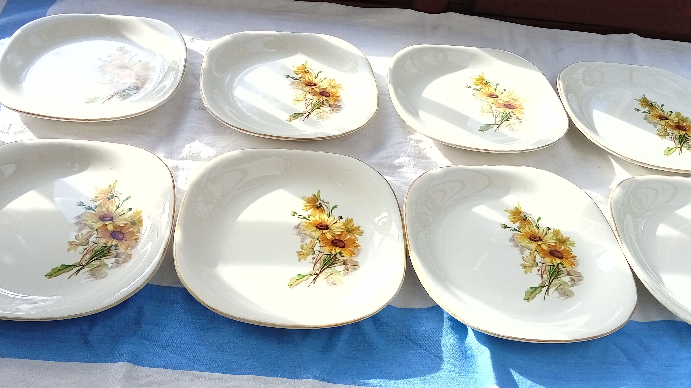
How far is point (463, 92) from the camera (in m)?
0.876
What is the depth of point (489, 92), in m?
0.876
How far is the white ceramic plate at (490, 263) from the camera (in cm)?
69.5
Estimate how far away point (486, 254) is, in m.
0.682
